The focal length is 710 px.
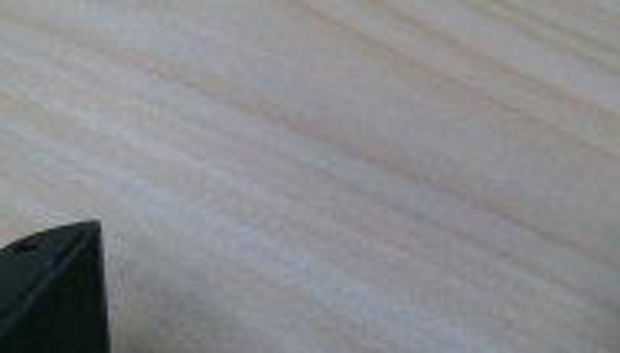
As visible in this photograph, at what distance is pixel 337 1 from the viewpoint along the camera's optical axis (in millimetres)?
139

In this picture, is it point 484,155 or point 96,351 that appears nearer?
point 96,351

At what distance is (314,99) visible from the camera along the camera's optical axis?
127 mm

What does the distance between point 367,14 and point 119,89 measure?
4.8 centimetres

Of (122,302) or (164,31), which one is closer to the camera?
(122,302)

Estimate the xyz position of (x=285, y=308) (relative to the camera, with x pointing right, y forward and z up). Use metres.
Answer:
(-0.004, 0.107, -0.020)

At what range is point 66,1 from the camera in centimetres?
13.9

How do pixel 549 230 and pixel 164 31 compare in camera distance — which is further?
pixel 164 31

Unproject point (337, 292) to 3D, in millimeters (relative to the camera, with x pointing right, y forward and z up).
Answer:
(4, 108, -18)

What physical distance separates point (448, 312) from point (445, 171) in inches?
0.98

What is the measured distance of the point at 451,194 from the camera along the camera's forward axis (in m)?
0.117

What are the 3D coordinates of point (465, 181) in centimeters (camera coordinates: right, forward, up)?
(2.6, 11.8, -0.1)

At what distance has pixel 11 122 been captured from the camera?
125 millimetres

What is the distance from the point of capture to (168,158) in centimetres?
12.1

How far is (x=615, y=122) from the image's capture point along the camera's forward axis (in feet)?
0.406

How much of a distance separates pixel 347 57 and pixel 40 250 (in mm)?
73

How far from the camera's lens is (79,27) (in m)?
0.136

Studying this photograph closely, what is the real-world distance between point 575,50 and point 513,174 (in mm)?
31

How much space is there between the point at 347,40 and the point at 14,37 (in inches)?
2.45

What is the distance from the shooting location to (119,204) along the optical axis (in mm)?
116

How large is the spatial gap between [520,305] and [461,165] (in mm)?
26
